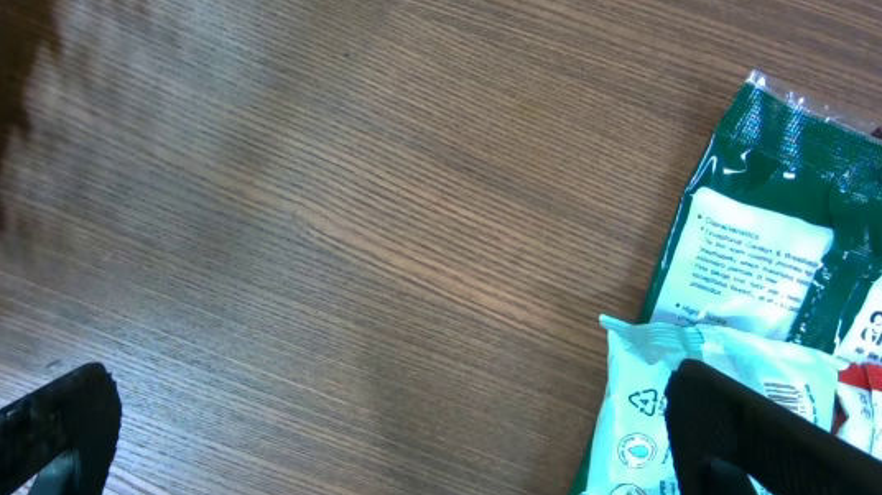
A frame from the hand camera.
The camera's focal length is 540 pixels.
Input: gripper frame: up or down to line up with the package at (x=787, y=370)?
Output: Down.
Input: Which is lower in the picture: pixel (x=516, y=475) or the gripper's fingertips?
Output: Pixel (x=516, y=475).
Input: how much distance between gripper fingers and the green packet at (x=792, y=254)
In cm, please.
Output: 18.3cm.
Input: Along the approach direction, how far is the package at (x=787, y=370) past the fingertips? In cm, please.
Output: 7.0cm.
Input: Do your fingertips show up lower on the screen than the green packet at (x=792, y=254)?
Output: Yes.
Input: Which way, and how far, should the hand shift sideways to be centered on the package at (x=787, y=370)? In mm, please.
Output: 137mm to the right.
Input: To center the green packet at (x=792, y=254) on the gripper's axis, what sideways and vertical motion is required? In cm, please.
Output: 15.0cm to the right and 3.2cm down.
